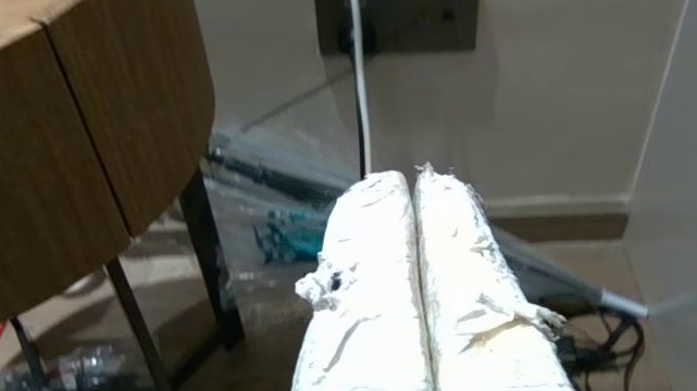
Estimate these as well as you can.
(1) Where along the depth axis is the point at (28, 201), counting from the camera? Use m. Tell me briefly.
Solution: Close to 0.371m.
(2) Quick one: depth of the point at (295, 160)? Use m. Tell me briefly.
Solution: 0.880m from the camera.
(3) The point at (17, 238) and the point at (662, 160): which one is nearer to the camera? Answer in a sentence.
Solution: Pretty sure it's the point at (17, 238).
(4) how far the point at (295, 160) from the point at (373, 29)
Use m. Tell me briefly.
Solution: Somewhere around 0.195m.
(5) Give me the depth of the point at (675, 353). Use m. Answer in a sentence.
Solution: The camera is 0.806m from the point at (675, 353).
